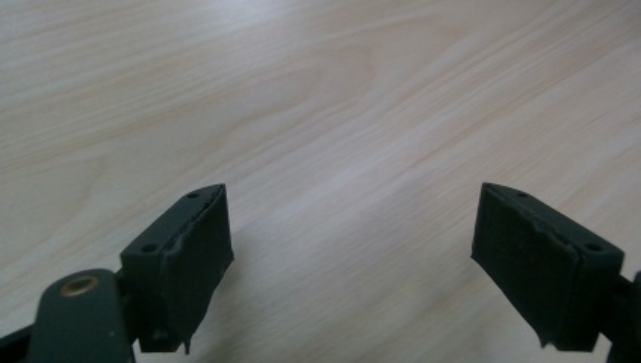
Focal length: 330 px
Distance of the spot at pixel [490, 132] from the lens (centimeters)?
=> It's roughly 15.2 centimetres from the lens.
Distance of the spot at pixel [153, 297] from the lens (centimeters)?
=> It's roughly 6.4 centimetres from the lens.
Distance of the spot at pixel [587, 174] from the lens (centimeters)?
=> It's roughly 14.7 centimetres from the lens.
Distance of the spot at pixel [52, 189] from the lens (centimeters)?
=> It's roughly 12.1 centimetres from the lens.
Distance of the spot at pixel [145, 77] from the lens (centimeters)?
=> It's roughly 14.6 centimetres from the lens.
